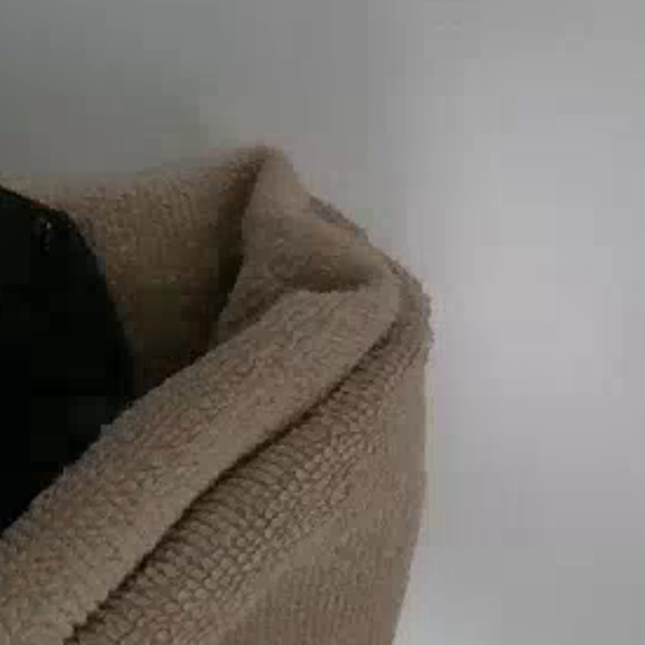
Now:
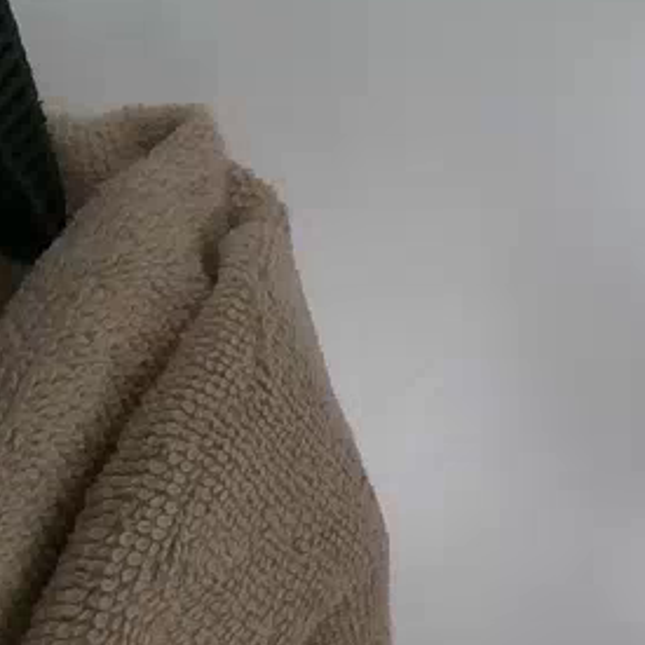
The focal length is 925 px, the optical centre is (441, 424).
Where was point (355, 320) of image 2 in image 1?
[577, 221]
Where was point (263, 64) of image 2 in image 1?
out of view
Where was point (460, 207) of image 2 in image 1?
out of view
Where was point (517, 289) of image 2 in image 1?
out of view
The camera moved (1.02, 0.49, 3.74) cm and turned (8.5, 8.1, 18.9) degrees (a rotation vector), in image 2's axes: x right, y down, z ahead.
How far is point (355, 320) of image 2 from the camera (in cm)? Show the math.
Match in image 1: (577, 221)
Lens distortion: small
Without the rotation = (577, 221) rotated by (-8.5, -8.1, -18.9) degrees = (397, 349)
Parallax in x = 397 - 355 = 42 px
Pixels from centre = 397 - 441 = -44 px
Depth = (focal length * move right - pixels from centre * move ahead) / parallax = (925 * 1.02 - (-44) * 3.74) / 42 = (943.5 - (-164.56)) / 42 = 1108.06 / 42 = 26.4 cm
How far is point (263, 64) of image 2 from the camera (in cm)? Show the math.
Match in image 1: out of view, so can't triangulate
Depth: about 21.5 cm
